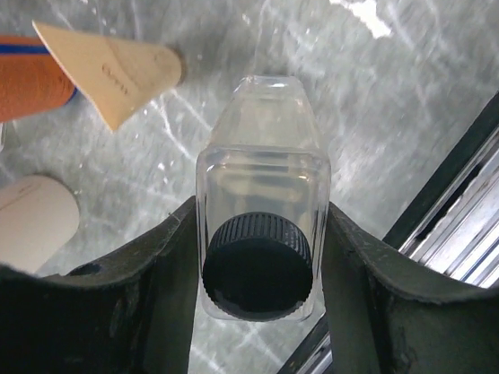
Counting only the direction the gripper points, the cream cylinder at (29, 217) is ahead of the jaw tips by 0.052 metres.
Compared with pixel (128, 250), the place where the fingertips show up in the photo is higher.
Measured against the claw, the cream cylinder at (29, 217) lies left.
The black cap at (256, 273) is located 0.045 metres from the end effector's fingertips.
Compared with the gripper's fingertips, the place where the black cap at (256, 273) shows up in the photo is lower.
